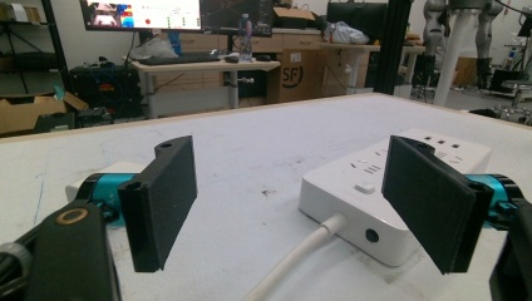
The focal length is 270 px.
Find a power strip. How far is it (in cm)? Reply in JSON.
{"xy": [343, 184], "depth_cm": 20.5}
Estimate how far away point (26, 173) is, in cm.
26.4
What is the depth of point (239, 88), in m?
2.73
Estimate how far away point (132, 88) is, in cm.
253.3
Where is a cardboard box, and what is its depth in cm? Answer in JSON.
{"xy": [296, 78], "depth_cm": 274.4}
